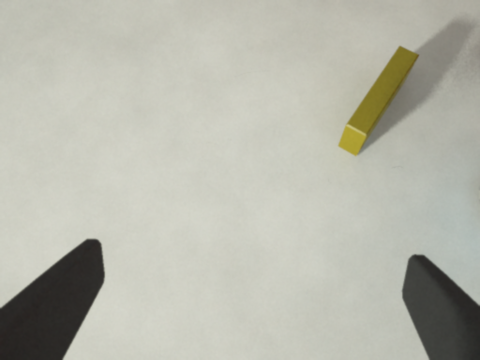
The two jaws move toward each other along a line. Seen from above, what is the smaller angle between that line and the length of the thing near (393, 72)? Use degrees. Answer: 58
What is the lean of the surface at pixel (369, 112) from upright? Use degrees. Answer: 90
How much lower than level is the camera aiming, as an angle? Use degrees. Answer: 69
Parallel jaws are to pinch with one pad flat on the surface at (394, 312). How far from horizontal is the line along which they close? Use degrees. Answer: 90
